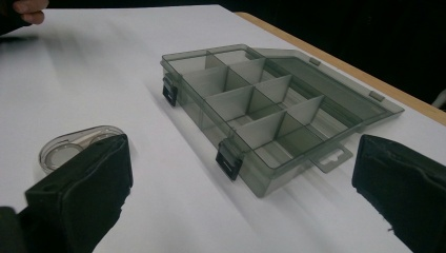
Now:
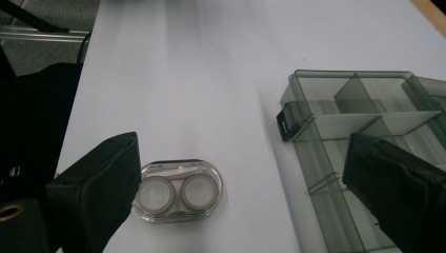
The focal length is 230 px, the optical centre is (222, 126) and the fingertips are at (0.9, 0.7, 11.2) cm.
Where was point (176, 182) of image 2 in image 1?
[84, 144]
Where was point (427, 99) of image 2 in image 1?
[266, 60]
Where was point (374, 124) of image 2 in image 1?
[231, 76]
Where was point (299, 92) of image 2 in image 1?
[170, 69]
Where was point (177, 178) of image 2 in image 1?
[84, 141]
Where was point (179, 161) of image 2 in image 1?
[82, 131]
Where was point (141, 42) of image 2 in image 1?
[29, 75]
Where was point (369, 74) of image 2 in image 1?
[217, 50]
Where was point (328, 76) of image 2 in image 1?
[189, 56]
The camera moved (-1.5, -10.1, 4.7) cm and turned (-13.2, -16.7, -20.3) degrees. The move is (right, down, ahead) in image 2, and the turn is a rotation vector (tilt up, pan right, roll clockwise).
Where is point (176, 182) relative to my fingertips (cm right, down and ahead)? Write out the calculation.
In image 1: (84, 144)
Lens distortion: small
Corrected for the turn = (84, 144) rotated by (13.2, 16.7, 20.3) degrees = (171, 59)
Shift in y = 59 - 182 = -123 px
Pixels from centre = 59 - 126 = -67 px
Depth = (focal length * move down - pixels from centre * move ahead) / shift = (230 * (-10.1) - (-67) * 4.7) / (-123) = (-2323 - (-314.9)) / (-123) = -2008.1 / (-123) = 16.3 cm
Right of the camera = (x - centre x) * depth / focal length = (176 - 222) * 16.3 / 230 = -3.3 cm
Down from the camera = (y - centre y) * depth / focal length = (182 - 126) * 16.3 / 230 = 4.0 cm
From the fingertips = (right, down, depth) - fingertips = (-3.3, 4.0, 16.3) - (0.9, 0.7, 11.2) = (-4.2, 3.3, 5.1) cm
Between the fingers? no
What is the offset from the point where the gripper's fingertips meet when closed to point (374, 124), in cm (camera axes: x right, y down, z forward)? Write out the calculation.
In image 1: (231, 76)
Lens distortion: small
Corrected for the turn = (231, 76) rotated by (13.2, 16.7, 20.3) degrees = (334, 32)
Shift in y = 32 - 124 = -92 px
Pixels from centre = 32 - 126 = -94 px
Depth = (focal length * move down - pixels from centre * move ahead) / shift = (230 * (-10.1) - (-94) * 4.7) / (-92) = (-2323 - (-441.8)) / (-92) = -1881.2 / (-92) = 20.4 cm
Right of the camera ≈ 13.7 cm
Down from the camera ≈ -0.1 cm
From the fingertips = (right, down, depth) - fingertips = (13.7, -0.1, 20.4) - (0.9, 0.7, 11.2) = (12.8, -0.8, 9.2) cm
Between the fingers? no
